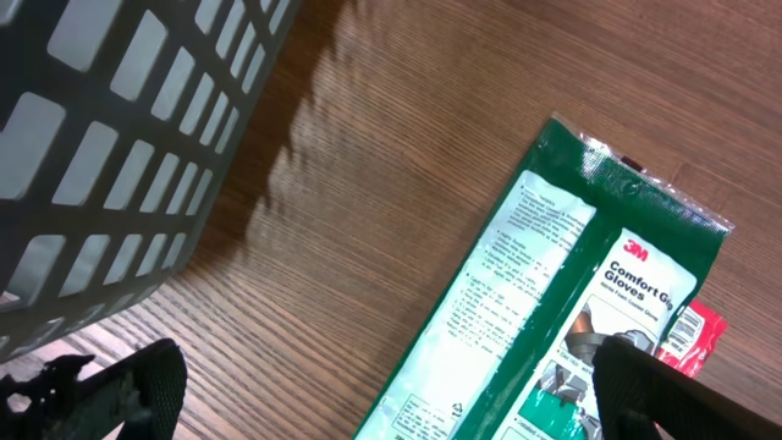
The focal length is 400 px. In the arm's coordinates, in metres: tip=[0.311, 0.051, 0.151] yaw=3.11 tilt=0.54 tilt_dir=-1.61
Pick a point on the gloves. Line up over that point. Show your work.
Gloves: at (537, 319)
Going straight down, the gripper lands at: (389, 295)
Error right in the picture ≈ 0.089 m
Error up in the picture ≈ -0.012 m
Picture right, in the arm's axes = (cos(yaw), sin(yaw)) = (cos(3.11), sin(3.11)) = (-1.000, 0.032)
Picture up, in the arm's axes = (-sin(yaw), cos(yaw)) = (-0.032, -1.000)
Move = error right * picture right + error up * picture up = 0.089 * (-1.000, 0.032) + (-0.012) * (-0.032, -1.000) = (-0.089, 0.015) m
Target = tip + move = (0.311, 0.051) + (-0.089, 0.015) = (0.222, 0.066) m
Length of the move = sqrt((-0.089)^2 + 0.015^2) = 0.090 m
Already lined up (within 0.02 m)? 0.090 >= 0.02, so no
